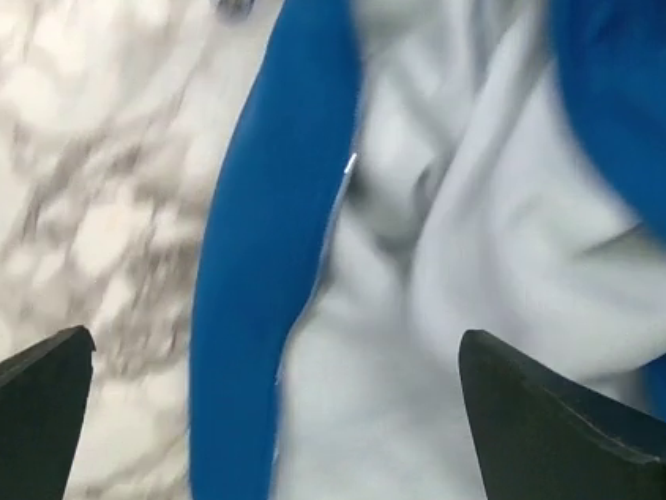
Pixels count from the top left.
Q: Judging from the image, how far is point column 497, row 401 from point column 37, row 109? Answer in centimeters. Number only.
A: 37.8
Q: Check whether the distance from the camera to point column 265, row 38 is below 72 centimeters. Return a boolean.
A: True
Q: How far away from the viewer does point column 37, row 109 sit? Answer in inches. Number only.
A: 15.7
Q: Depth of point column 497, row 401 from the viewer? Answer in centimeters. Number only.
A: 12.4
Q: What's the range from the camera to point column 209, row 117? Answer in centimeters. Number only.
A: 38.4
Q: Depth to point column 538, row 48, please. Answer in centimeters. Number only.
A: 28.4
